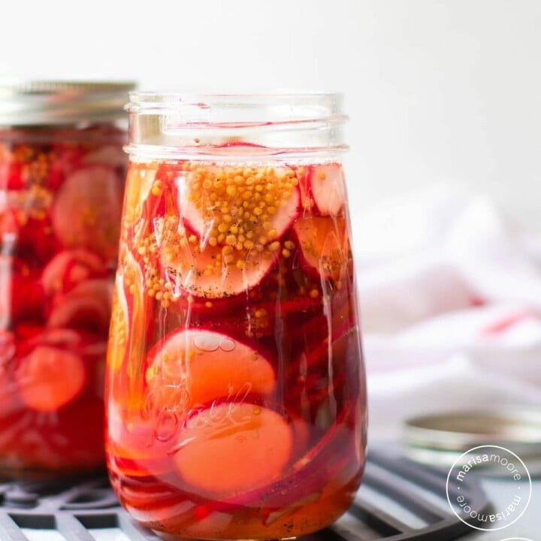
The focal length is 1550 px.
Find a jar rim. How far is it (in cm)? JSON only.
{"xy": [235, 122], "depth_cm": 49.9}
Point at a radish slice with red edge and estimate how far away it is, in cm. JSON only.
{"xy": [206, 370], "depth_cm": 49.0}
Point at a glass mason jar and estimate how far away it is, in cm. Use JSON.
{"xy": [235, 321], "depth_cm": 48.8}
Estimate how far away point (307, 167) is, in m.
0.501
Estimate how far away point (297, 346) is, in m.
0.492
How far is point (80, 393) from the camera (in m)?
0.576
